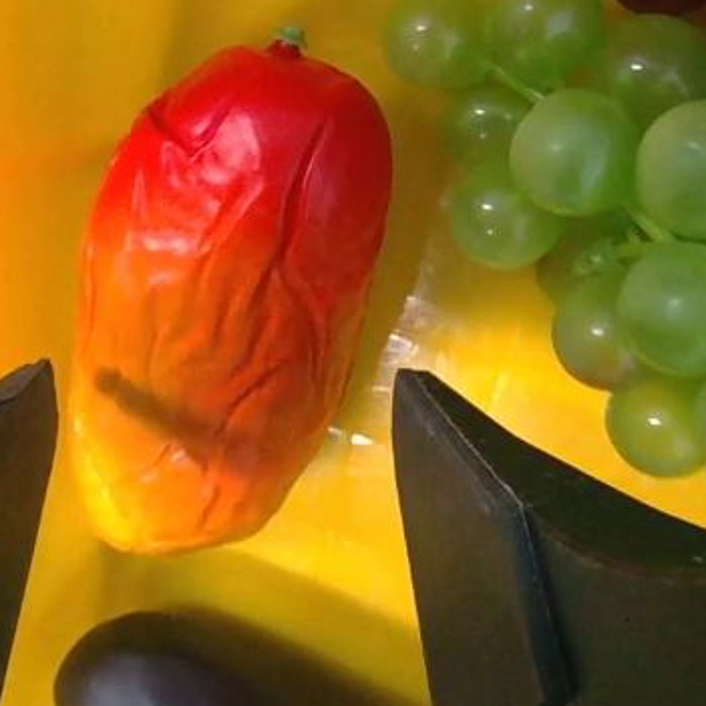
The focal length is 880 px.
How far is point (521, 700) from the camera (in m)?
0.077
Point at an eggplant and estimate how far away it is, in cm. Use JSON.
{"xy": [188, 690], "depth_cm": 19.4}
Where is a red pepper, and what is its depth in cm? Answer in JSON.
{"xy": [234, 234], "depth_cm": 13.4}
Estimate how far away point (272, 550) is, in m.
0.214
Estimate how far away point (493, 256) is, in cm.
14.5
